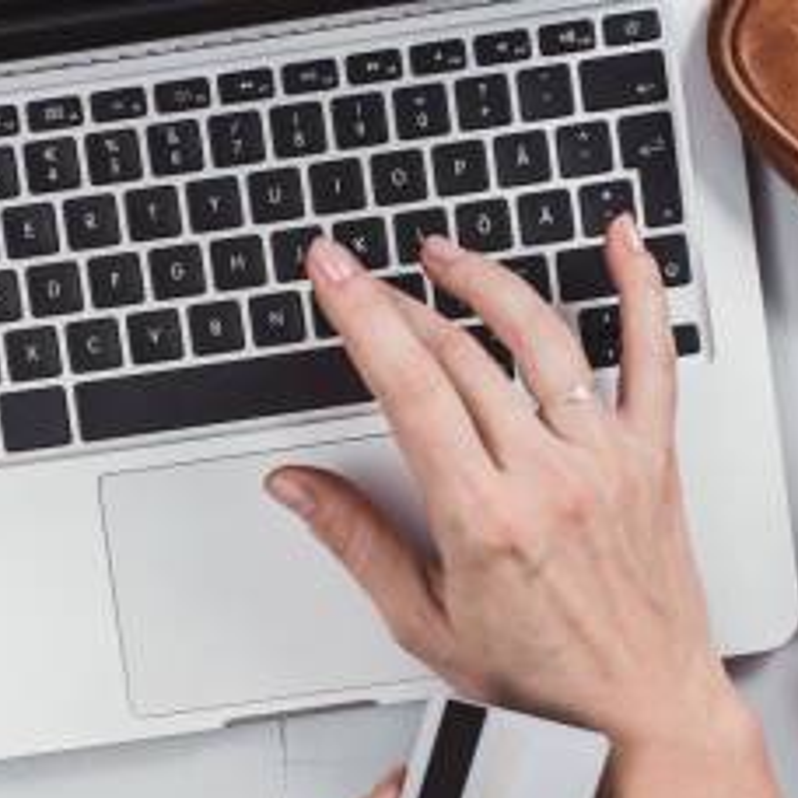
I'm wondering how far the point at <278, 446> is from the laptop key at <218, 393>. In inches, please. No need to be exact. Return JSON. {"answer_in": 1}
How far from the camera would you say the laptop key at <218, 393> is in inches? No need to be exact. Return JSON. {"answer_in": 33}
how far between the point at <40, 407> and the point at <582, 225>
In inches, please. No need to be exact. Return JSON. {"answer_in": 7}
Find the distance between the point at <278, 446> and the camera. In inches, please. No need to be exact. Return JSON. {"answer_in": 34}
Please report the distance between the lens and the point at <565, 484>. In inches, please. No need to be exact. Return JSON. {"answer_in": 32}
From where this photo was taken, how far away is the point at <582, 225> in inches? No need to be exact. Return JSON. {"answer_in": 33}
